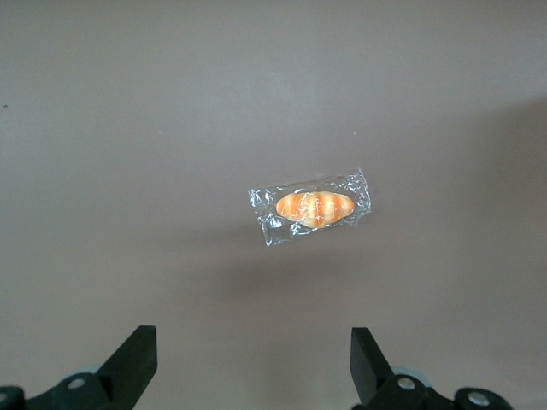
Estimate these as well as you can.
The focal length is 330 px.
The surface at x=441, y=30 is 0.0 centimeters above the table.
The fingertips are 43.0 centimeters off the table.
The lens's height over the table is 58.2 centimeters.
